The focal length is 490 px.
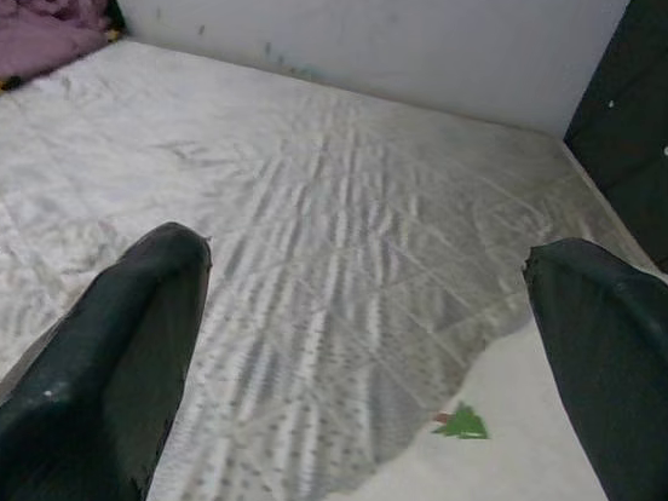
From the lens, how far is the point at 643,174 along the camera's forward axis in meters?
0.96

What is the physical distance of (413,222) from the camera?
2.795 ft

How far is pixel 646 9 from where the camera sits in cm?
104.9

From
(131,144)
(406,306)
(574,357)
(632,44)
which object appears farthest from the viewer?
(632,44)

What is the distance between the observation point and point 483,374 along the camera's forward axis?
0.46 m

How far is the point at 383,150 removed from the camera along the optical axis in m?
1.05

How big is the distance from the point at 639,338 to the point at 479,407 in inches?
14.84

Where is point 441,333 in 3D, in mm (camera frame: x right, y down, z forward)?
(140, 108, 651)

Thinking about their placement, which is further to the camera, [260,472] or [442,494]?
[260,472]

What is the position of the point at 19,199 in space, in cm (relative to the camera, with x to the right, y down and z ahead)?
(-44.8, -7.4, 69.7)

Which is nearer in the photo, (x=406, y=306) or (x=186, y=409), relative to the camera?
(x=186, y=409)

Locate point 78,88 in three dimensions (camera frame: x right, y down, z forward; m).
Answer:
(-0.533, -0.336, 1.008)

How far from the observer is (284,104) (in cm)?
114.8

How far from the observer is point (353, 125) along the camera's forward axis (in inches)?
44.52

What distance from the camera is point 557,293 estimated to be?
3.61 inches

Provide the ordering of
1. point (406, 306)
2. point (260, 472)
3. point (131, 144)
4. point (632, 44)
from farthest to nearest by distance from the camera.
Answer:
point (632, 44)
point (131, 144)
point (406, 306)
point (260, 472)

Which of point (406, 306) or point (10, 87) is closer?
point (406, 306)

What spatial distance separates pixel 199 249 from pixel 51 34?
51.97 inches

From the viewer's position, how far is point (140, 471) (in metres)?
0.07

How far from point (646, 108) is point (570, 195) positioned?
221mm

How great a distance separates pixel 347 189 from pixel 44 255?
0.49 m

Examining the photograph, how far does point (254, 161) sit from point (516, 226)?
0.50 metres

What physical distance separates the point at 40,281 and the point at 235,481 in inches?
13.32
